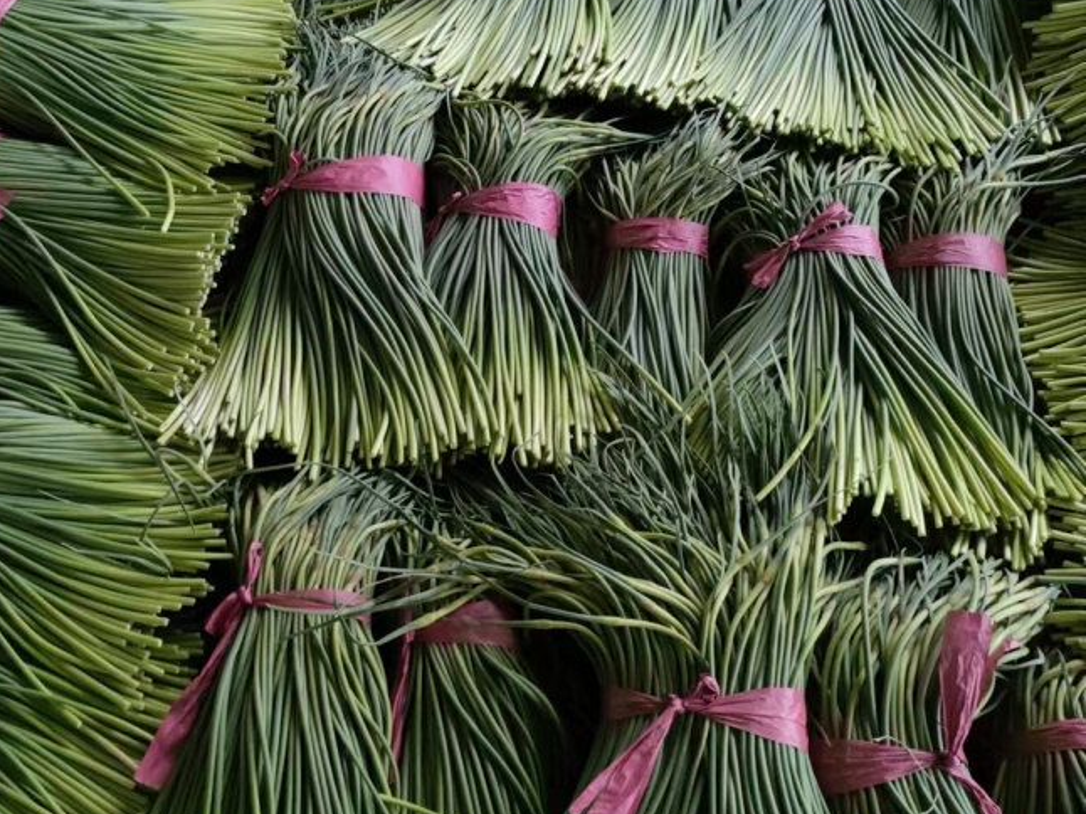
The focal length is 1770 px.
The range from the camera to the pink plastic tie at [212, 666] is 1.165 meters.
